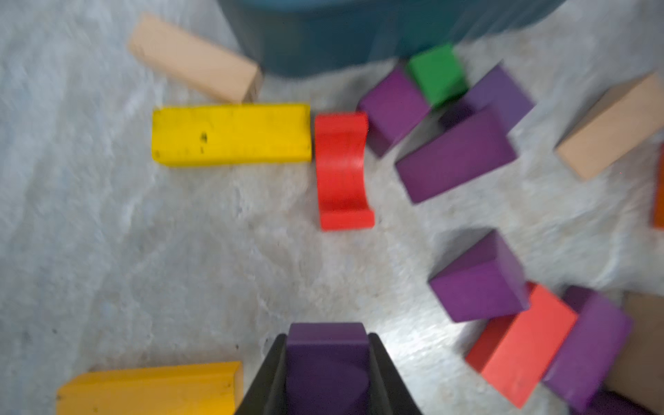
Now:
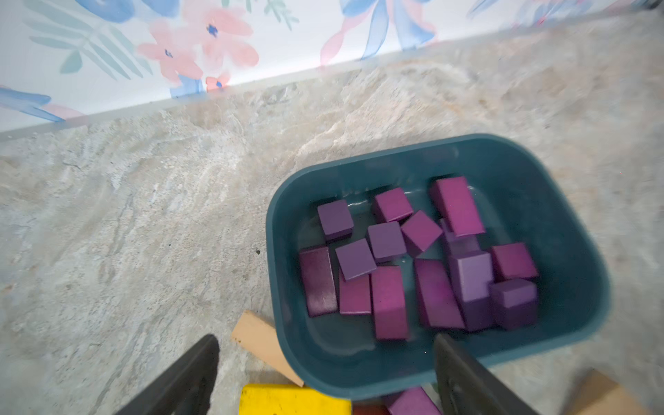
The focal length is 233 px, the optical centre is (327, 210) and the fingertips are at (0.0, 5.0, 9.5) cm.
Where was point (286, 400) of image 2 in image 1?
[218, 119]
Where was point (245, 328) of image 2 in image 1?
[149, 36]
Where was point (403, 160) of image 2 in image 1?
out of view
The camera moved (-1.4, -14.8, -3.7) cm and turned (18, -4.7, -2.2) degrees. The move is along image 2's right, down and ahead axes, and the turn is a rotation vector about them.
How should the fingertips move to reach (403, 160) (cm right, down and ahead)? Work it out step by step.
Match in image 1: out of view, so can't triangulate
Depth ≈ 21.7 cm
Right of the camera ≈ 7.0 cm
Down from the camera ≈ -4.4 cm
Offset = (right, down, depth) − fingertips = (7.0, -4.4, 21.7) − (0.0, 5.0, 9.5) = (7.0, -9.4, 12.2) cm
Between the fingers? no
